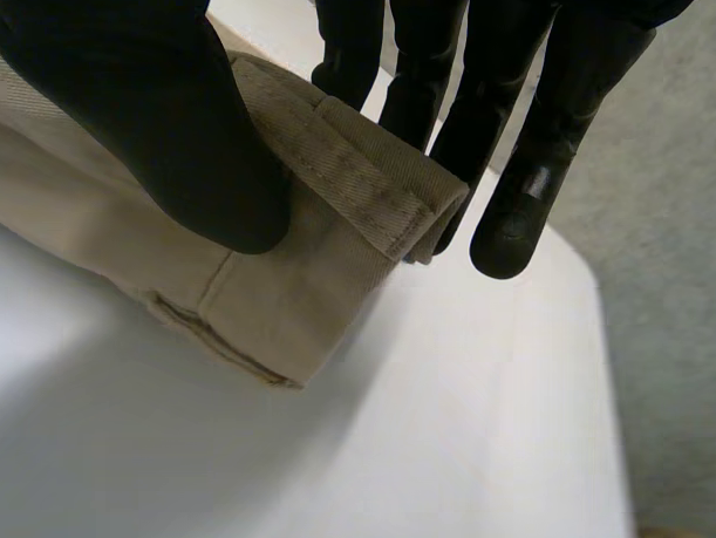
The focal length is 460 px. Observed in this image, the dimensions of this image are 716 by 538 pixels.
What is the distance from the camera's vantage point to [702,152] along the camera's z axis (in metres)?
0.543

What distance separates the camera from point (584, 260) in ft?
2.118

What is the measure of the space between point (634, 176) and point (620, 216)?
55mm

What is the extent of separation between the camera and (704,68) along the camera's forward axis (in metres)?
0.508

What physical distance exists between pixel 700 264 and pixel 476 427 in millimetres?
488

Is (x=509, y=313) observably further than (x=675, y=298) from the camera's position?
No

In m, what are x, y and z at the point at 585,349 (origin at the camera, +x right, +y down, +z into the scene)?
(0.231, 0.082, 0.468)

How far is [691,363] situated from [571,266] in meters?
0.254

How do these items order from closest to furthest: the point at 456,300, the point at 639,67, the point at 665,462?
the point at 456,300, the point at 639,67, the point at 665,462

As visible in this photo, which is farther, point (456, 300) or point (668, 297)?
point (668, 297)

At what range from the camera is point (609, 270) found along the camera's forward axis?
25.32 inches

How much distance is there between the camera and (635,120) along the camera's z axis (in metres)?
0.554

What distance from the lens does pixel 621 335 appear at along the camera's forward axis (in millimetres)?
677

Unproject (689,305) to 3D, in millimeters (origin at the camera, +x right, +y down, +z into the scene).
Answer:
(452, 50, 623)

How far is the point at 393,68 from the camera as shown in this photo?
630 mm

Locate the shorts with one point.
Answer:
[341,280]

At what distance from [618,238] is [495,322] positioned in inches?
13.61

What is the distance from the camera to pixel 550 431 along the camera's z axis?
346 mm
